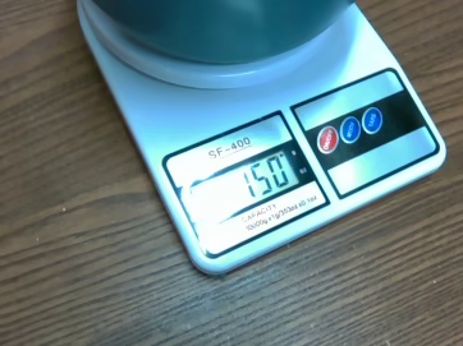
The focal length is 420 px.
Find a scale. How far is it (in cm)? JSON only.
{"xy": [283, 138], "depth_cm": 21.4}
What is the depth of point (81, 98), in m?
0.233
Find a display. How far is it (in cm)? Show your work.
Pixel: (252, 183)
Opposite edges: (188, 210), (292, 166)
Size in the image = √((292 - 188)² + (210 - 166)²) = 113 px
Actual size ≈ 5.7 cm
Depth = focal length × actual size / size in the image = 420 × 5.7 / 113 = 21.2 cm
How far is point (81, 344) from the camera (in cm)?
19.2
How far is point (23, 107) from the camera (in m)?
0.228
